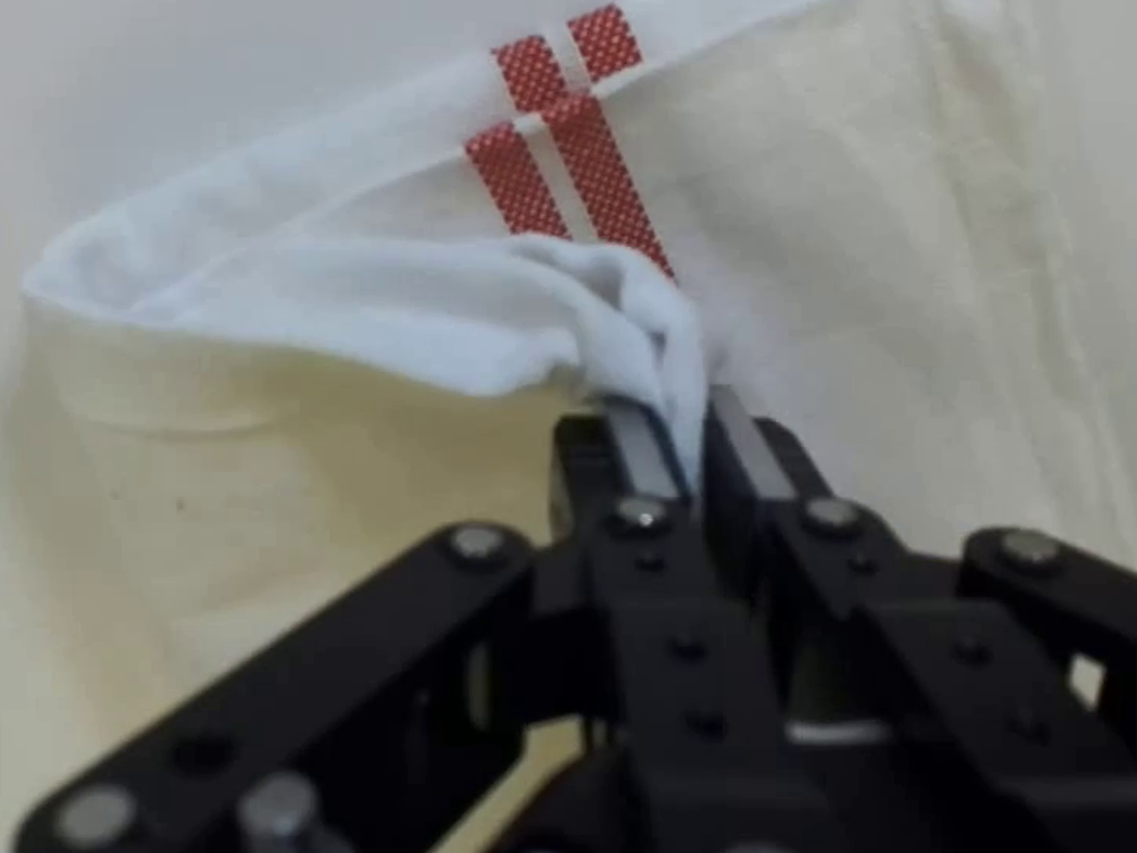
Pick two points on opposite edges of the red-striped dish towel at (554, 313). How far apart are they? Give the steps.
True span ≈ 19.5 cm
Edges: (72, 412), (1050, 212)
Apparent span = sqrt((1050 - 72)^2 + (412 - 212)^2) = 998 px
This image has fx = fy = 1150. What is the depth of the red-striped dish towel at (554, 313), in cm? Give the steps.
Distance from the camera = focal length * true span / apparent span = 1150 * 19.5 / 998 = 22.5 cm
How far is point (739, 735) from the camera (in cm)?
8.8
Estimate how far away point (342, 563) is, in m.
0.237
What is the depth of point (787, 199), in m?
0.215
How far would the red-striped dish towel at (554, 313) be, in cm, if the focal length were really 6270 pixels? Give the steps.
Distance from the camera = focal length * true span / apparent span = 6270 * 19.5 / 998 = 122.5 cm
